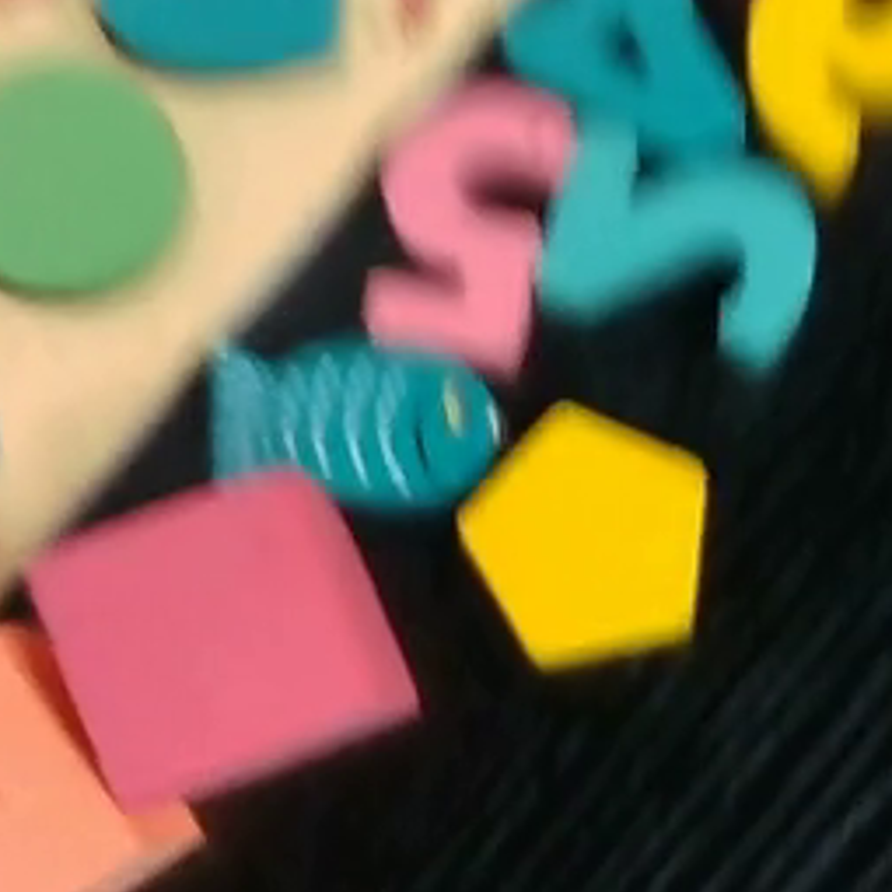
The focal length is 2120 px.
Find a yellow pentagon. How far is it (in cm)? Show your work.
Position in the image: (592, 533)
Opposite edges: (582, 407), (582, 666)
Size in the image = 666 - 407 = 259 px
Actual size ≈ 3.7 cm
Distance = focal length · actual size / size in the image = 2120 · 3.7 / 259 = 30.3 cm
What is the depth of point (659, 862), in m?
0.302
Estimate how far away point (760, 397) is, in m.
0.305
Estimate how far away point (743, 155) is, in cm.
30.6
